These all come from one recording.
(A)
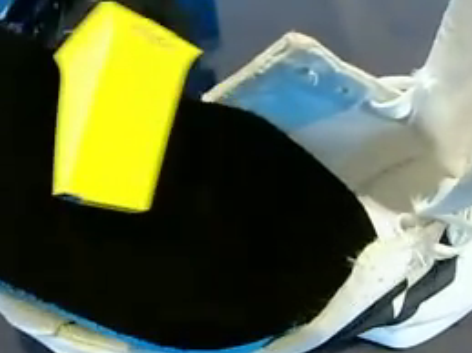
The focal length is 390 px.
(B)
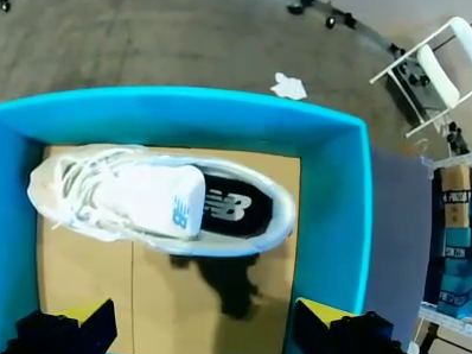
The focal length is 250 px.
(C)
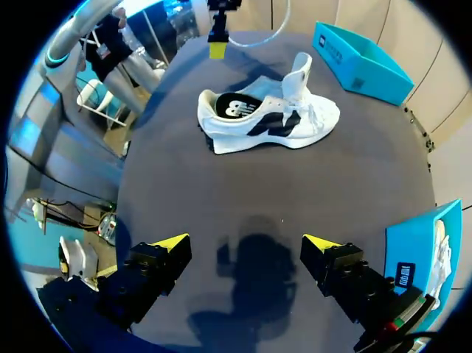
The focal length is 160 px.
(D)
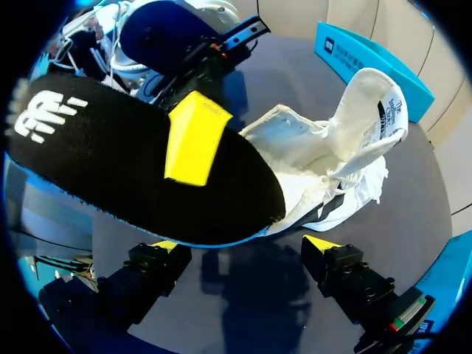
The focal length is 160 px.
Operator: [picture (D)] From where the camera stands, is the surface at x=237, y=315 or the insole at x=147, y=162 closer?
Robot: For the surface at x=237, y=315 versus the insole at x=147, y=162, closer to the camera is the insole at x=147, y=162.
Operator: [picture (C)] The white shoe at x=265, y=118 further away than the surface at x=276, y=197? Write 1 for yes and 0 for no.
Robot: 0
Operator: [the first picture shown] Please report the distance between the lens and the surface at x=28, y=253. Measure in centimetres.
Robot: The distance from the camera to the surface at x=28, y=253 is 6.8 cm.
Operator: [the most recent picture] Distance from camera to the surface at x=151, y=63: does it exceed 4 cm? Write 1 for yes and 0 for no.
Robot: 1
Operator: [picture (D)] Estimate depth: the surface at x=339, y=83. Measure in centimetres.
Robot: The picture puts the surface at x=339, y=83 at a depth of 30.2 cm.
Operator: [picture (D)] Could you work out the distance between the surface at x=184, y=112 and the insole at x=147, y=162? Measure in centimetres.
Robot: The vector from the surface at x=184, y=112 to the insole at x=147, y=162 has a length of 2.8 cm.
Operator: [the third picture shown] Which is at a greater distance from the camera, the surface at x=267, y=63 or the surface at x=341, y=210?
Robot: As for the surface at x=267, y=63 and the surface at x=341, y=210, the farther away is the surface at x=267, y=63.
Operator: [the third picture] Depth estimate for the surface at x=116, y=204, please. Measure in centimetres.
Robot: Seen from the camera, the surface at x=116, y=204 lies at a depth of 59.5 cm.
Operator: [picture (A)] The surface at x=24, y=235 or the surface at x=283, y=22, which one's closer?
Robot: Comparing how far the surface at x=283, y=22 and the surface at x=24, y=235 are from the camera, the nearer is the surface at x=24, y=235.
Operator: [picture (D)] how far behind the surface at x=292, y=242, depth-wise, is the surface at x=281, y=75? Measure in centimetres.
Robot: The distance from the camera to the surface at x=281, y=75 minus the distance to the surface at x=292, y=242 comes out to 13.5 cm.
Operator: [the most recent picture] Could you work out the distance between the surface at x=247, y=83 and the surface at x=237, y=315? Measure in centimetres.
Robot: The surface at x=247, y=83 and the surface at x=237, y=315 sit about 42.8 cm from each other.
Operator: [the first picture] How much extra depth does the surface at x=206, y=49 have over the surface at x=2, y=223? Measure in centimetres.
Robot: Relative to the surface at x=2, y=223, the surface at x=206, y=49 is further back by 21.8 cm.
